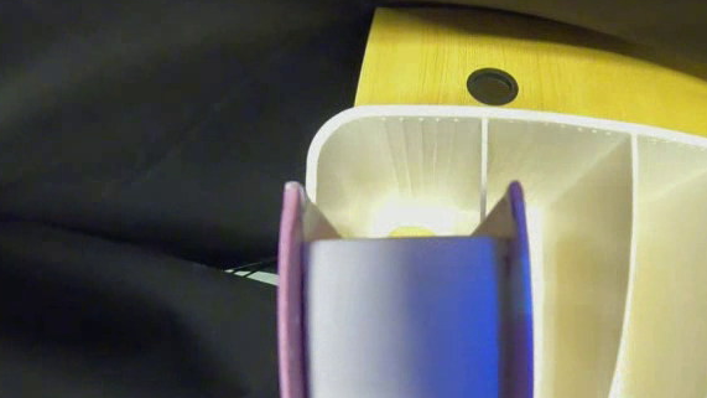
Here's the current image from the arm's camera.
- How far does the spot at pixel (557, 75) sit from the spot at pixel (549, 68) (inches)? Reply in plain English.
- Looks like 0.5 in.
- Is the spot at pixel (585, 264) further back in the scene than the spot at pixel (557, 75)? (yes/no)
- no
- which is deeper the spot at pixel (144, 125) or the spot at pixel (682, 290)
Reply in plain English.
- The spot at pixel (144, 125) is the farther one.
- Distance of the spot at pixel (221, 47) from the lens (inches)? Reply in plain English.
- Estimated at 13.0 in.
- What's the camera depth reading for the spot at pixel (483, 98) (inches)? Reply in plain English.
- It's roughly 15.5 in from the lens.
- Compute the depth of the spot at pixel (549, 68) in camera coordinates. I need it in inches. Reply in plain English.
- It's about 15.3 in away.
